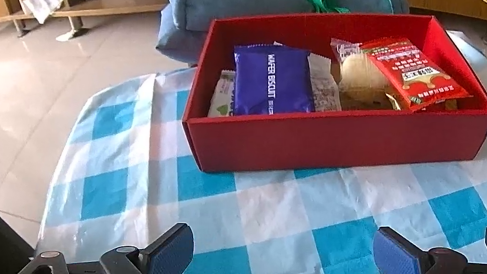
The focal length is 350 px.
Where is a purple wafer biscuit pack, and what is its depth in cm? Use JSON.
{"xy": [272, 78], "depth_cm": 32.3}
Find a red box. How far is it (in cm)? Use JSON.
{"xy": [337, 139], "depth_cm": 30.3}
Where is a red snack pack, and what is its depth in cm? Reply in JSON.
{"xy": [415, 70], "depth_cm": 31.8}
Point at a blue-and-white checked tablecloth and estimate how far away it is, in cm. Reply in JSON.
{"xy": [305, 210], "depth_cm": 30.6}
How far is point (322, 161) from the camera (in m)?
0.33
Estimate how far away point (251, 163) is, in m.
0.33
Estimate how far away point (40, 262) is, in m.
0.08
